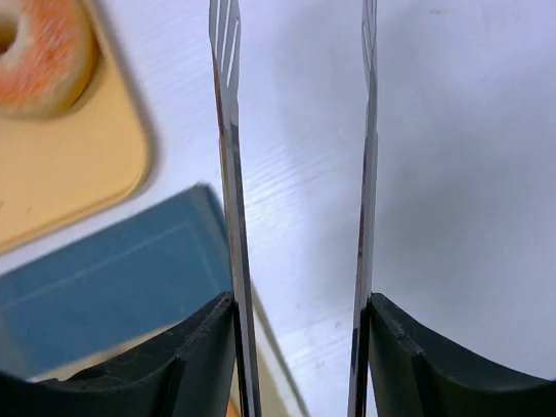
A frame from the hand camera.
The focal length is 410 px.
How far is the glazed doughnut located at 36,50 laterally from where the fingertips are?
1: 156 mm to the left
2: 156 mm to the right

1: 156 mm to the left

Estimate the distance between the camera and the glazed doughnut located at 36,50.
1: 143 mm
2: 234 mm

2: 234 mm

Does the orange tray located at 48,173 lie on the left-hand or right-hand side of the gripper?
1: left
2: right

1: left

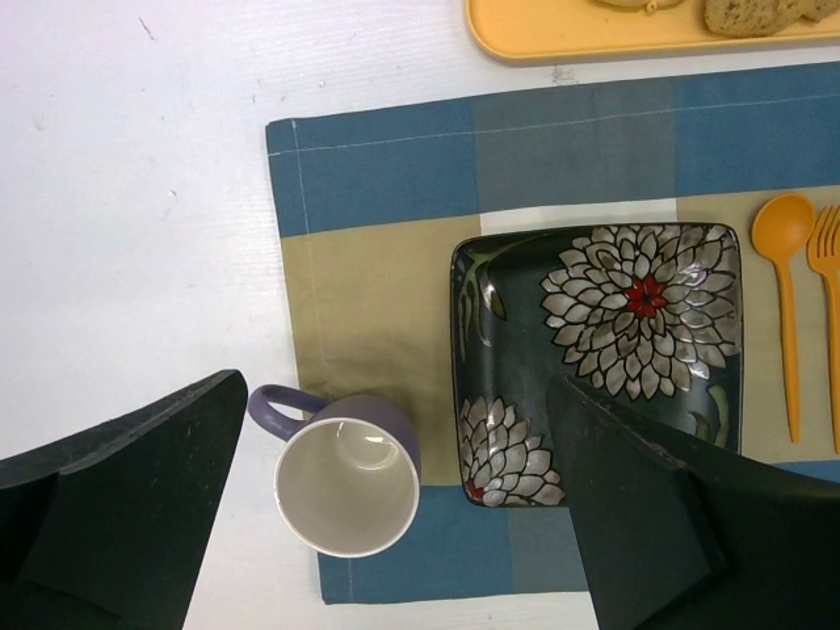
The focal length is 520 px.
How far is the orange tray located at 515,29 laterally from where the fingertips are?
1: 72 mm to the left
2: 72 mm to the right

2: 72 mm to the right

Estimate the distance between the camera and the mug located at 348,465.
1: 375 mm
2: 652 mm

1: 375 mm

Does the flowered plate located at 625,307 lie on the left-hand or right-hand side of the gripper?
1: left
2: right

2: right

